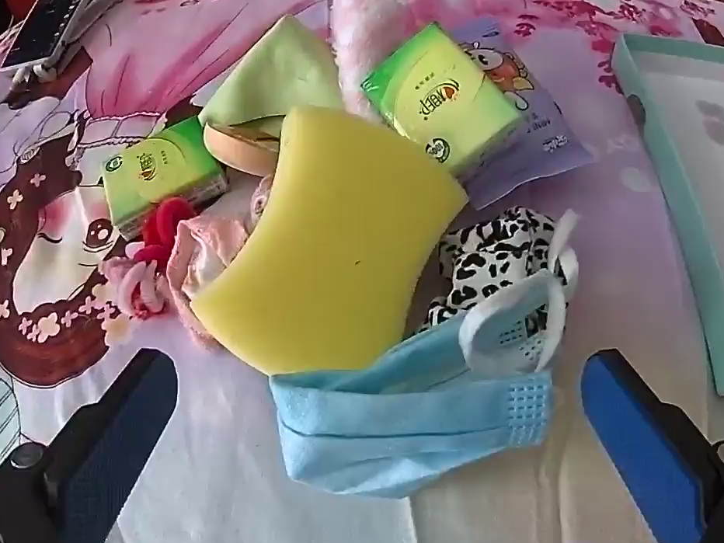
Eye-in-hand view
A scan reads the image's pixels row by row starting from the top. Which does it reach first, the yellow sponge or the light-blue face mask?
the yellow sponge
Once the picture is given a quarter turn to the left, is the yellow sponge positioned higher or lower than the light-blue face mask?
lower
Shove the yellow sponge toward the light-blue face mask: does it go right or left in this picture?
right
After applying np.flipud to the image, which would appear higher, the yellow sponge or the light-blue face mask?
the light-blue face mask
